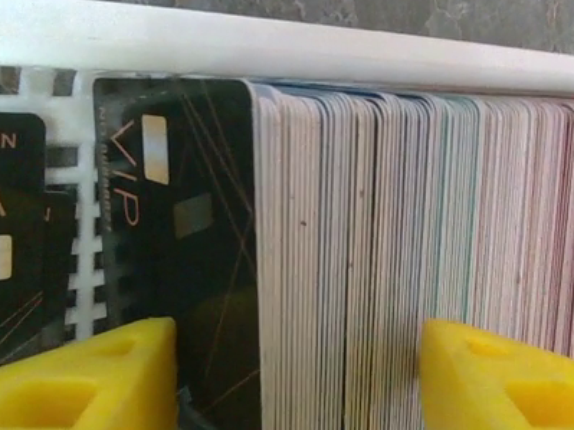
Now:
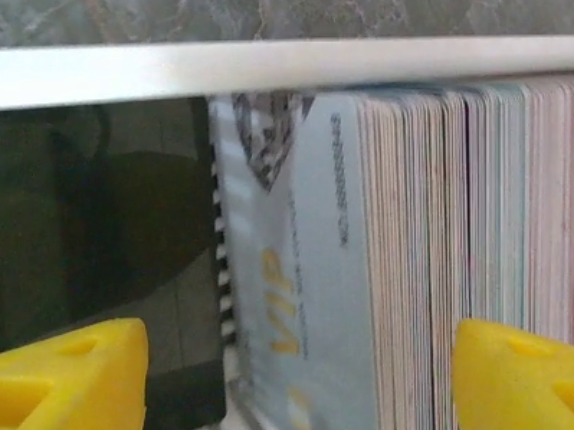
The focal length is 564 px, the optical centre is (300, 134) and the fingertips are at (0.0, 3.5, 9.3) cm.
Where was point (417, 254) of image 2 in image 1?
[331, 284]
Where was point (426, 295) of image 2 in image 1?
[340, 328]
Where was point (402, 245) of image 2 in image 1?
[311, 271]
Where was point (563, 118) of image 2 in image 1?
[525, 144]
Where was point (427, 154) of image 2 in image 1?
[352, 168]
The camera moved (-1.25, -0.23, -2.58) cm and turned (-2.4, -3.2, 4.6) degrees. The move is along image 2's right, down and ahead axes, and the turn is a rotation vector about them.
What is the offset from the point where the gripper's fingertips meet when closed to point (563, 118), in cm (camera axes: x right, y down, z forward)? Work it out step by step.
In image 1: (525, 144)
Lens distortion: small
Corrected for the turn = (525, 144) rotated by (2.4, 3.2, -4.6) degrees = (562, 101)
Parallax in y = 101 − 118 = -17 px
Pixels from centre = 101 − 134 = -33 px
Depth = (focal length × move down − pixels from centre × move ahead) / parallax = (564 × (-0.23) − (-33) × (-2.58)) / (-17) = (-129.72 − 85.14) / (-17) = -214.86 / (-17) = 12.6 cm
Right of the camera = (x − centre x) × depth / focal length = (563 − 300) × 12.6 / 564 = 5.9 cm
Down from the camera = (y − centre y) × depth / focal length = (118 − 134) × 12.6 / 564 = -0.4 cm
Offset = (right, down, depth) − fingertips = (5.9, -0.4, 12.6) − (0.0, 3.5, 9.3) = (5.9, -3.9, 3.3) cm
Would the fingertips close on that exact spot? no
